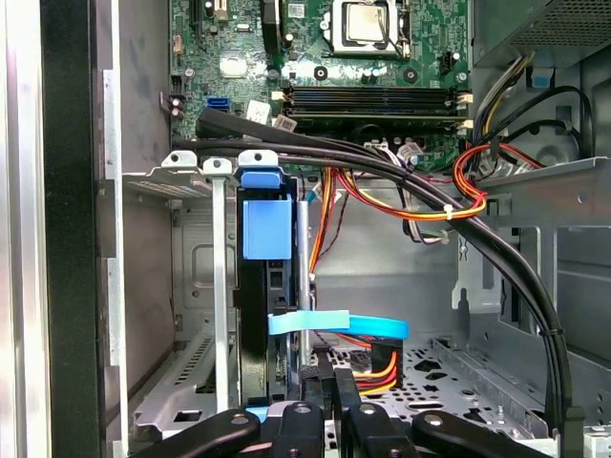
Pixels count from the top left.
Question: Give me the depth of the surface at (334, 52). Report lengths in cm. Number only.
Answer: 31

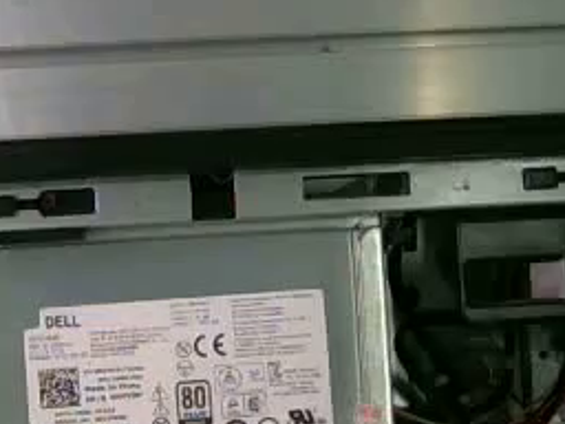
Question: Give me the depth of the surface at (325, 58). Report lengths in cm. Number only.
Answer: 40

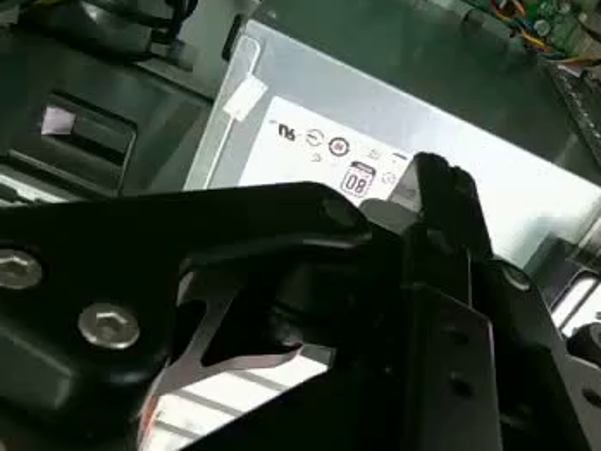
Question: Give me the depth of the surface at (395, 40). Report lengths in cm. Number only.
Answer: 25

